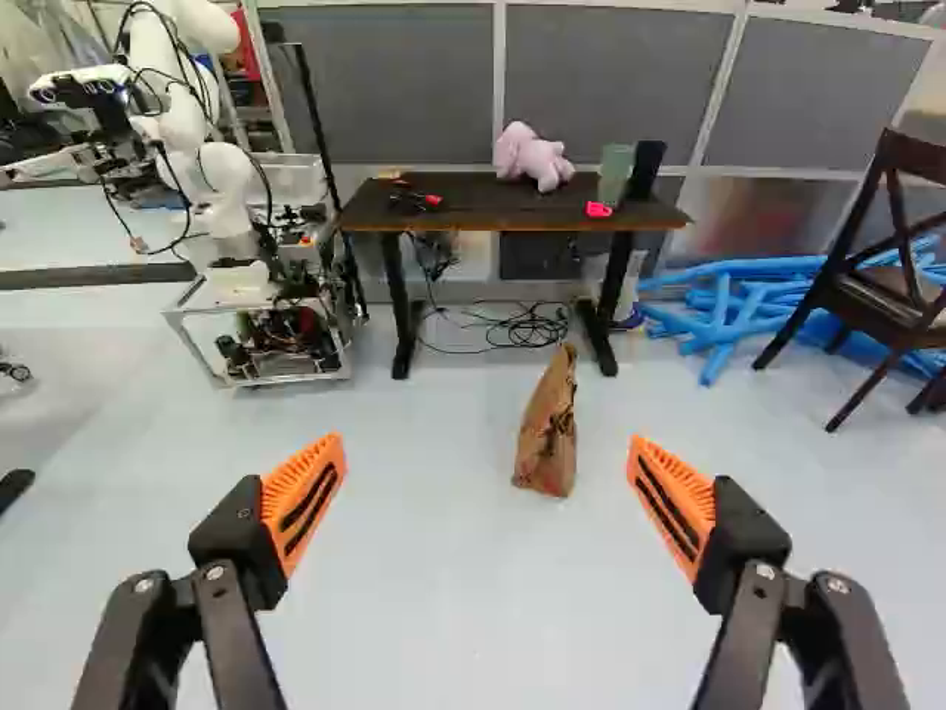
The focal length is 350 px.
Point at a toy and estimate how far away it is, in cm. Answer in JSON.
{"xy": [528, 156], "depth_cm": 129.0}
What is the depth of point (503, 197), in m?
1.249
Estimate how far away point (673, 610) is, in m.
0.854
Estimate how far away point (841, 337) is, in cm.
156.9
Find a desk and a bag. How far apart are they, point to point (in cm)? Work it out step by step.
Desk: at (475, 222), depth ≈ 106.4 cm
Bag: at (547, 432), depth ≈ 97.4 cm
Offset in the image plane ≈ 65.0 cm
Depth offset = 106.4 − 97.4 = 9.0 cm
Straight-line distance = √(offset in the image plane² + depth offset²) = √(65.0² + 9.0²) = 65.6 cm
